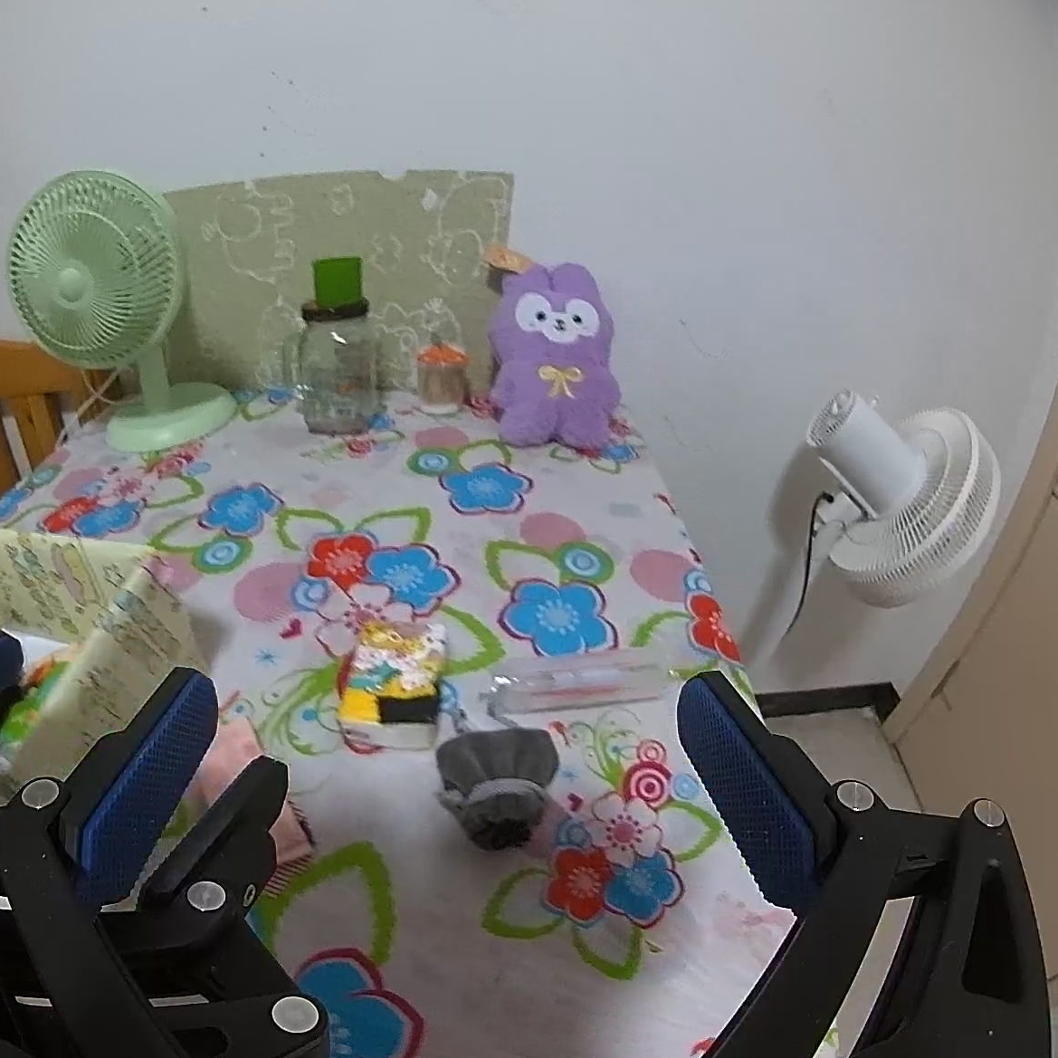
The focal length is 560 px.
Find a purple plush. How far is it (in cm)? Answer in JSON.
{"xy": [556, 349], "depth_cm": 55.3}
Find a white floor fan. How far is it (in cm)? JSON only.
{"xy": [895, 494], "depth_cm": 52.2}
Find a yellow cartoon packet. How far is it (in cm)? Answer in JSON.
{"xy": [397, 675], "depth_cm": 29.8}
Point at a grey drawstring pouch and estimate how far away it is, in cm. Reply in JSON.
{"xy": [497, 784], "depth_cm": 22.6}
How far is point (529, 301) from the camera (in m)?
0.573
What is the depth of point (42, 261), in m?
0.400
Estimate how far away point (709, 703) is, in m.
0.095
